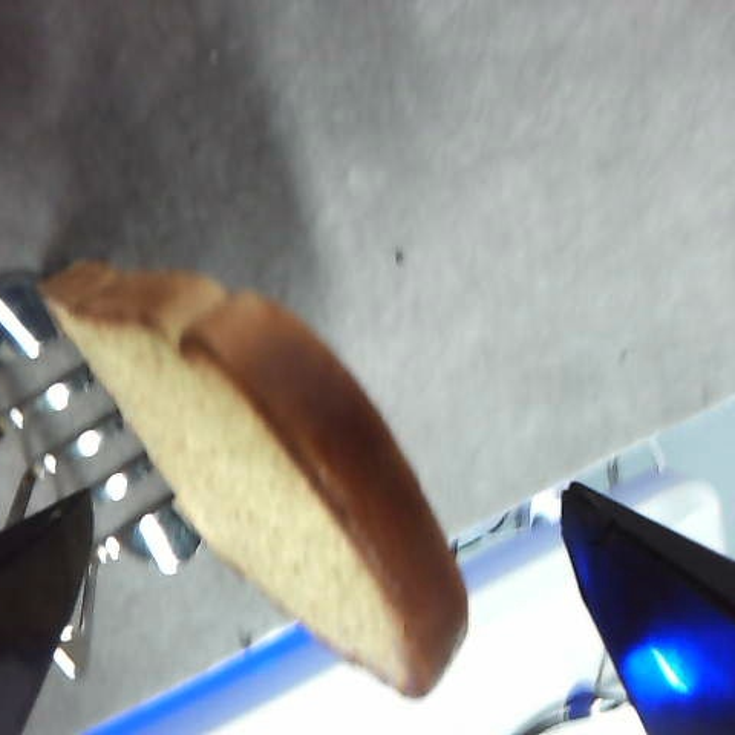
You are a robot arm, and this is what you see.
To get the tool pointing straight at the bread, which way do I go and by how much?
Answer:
1.0 centimetres left, then 1.3 centimetres up.
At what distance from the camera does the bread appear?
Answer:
12.6 centimetres.
